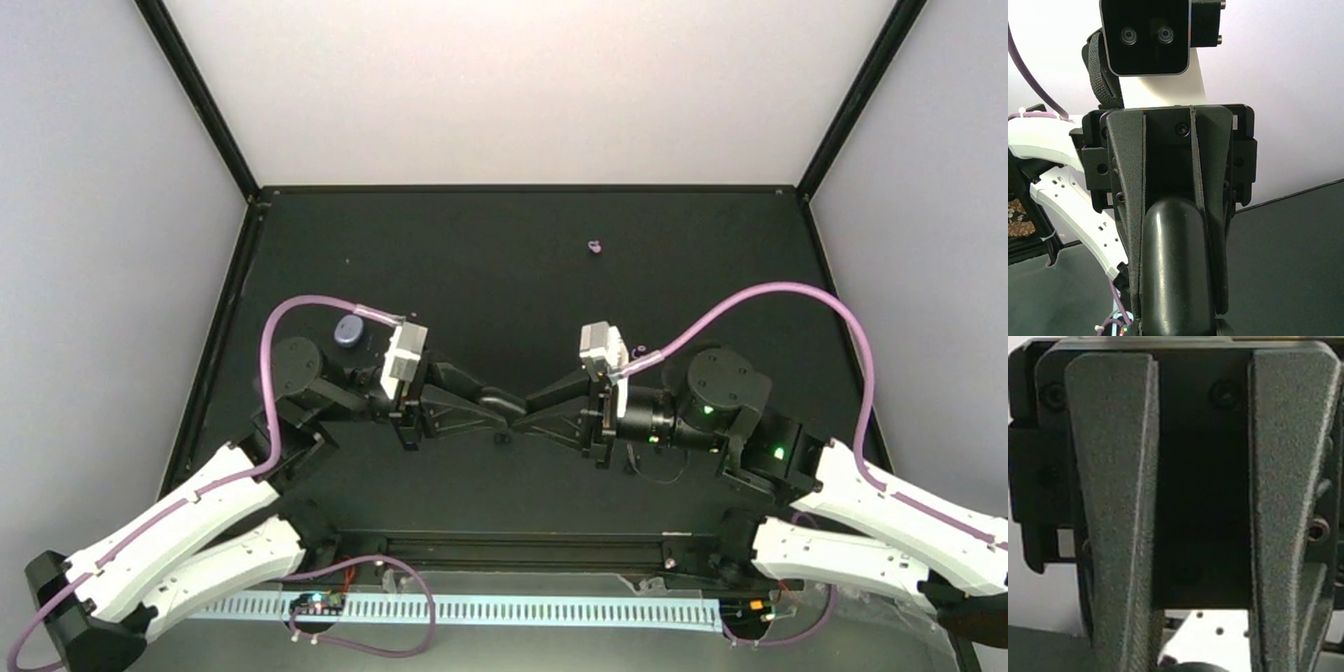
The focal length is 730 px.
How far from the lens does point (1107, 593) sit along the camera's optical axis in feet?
0.460

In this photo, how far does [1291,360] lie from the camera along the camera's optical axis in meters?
0.153

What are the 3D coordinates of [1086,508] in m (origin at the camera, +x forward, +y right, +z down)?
(0.148, -0.018, 0.001)

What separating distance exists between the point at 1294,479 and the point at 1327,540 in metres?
0.035

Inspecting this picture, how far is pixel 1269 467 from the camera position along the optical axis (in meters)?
0.144

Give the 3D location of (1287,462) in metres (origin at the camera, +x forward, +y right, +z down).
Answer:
(0.144, 0.022, -0.008)

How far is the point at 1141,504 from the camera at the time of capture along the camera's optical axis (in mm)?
145

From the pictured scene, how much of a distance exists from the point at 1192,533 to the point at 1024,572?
63.0cm

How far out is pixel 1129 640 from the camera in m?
0.136

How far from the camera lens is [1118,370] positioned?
15.6cm

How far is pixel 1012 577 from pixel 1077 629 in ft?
0.306

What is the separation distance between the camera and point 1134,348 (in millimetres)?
161

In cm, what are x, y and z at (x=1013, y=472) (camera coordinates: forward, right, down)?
(19.3, -4.2, -0.8)

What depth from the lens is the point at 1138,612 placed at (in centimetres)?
13.9

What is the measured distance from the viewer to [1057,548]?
0.207 metres

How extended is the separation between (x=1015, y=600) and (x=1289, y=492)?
0.685 meters
